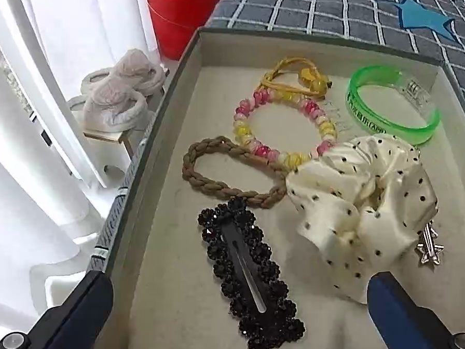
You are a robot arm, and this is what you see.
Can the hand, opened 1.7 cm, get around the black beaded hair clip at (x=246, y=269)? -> no
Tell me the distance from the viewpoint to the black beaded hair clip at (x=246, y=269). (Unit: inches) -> about 6.0 in
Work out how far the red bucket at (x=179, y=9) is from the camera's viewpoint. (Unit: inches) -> about 38.3 in
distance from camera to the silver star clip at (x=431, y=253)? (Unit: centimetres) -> about 15.9 cm
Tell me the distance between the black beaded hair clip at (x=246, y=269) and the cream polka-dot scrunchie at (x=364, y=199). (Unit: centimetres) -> about 6.6 cm
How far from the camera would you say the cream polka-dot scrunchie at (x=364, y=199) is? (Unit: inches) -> about 5.4 in
